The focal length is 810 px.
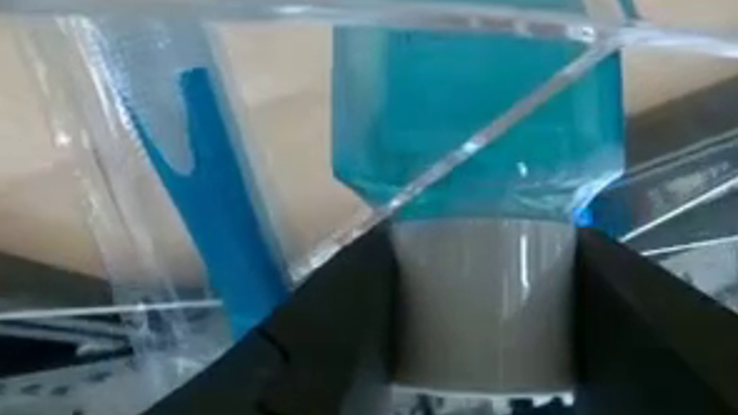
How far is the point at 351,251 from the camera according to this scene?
9.5 centimetres

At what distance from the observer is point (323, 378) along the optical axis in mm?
67

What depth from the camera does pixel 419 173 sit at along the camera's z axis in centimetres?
9.3

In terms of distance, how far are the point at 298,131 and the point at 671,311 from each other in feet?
0.633

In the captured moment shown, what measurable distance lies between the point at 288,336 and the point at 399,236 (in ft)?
0.080

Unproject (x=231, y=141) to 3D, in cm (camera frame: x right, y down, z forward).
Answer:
(-1.9, -1.0, 11.5)

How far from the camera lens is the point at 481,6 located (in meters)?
0.092

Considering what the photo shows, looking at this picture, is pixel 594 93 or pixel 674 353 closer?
pixel 674 353

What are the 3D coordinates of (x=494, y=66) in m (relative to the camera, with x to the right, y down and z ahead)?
(0.014, -0.016, 0.092)

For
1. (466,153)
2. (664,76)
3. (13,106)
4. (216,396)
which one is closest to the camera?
(216,396)

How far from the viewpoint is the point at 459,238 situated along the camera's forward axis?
92mm

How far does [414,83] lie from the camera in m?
0.094

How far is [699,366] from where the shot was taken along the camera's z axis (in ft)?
0.223

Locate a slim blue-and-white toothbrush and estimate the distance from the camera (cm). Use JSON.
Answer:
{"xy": [131, 68], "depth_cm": 11.6}

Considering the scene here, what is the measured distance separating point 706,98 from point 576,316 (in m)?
0.248

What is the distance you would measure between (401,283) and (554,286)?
0.017 m

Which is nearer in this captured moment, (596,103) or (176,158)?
(596,103)

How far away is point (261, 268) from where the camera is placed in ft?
0.358
